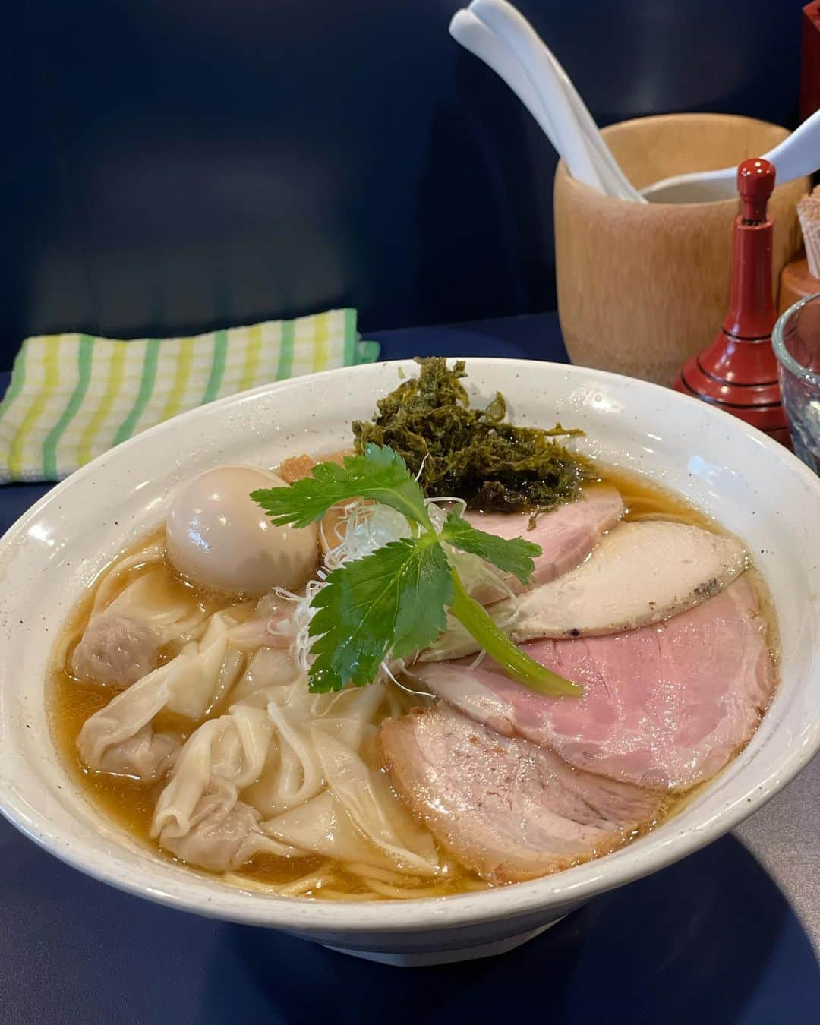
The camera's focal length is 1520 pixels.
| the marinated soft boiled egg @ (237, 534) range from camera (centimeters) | 45.5 |
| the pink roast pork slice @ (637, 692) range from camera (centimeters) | 40.9 |
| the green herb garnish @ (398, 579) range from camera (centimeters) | 39.9 |
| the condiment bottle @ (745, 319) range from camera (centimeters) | 51.0 |
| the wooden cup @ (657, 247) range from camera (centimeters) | 53.0 |
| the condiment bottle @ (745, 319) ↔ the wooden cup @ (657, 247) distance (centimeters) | 4.3 |
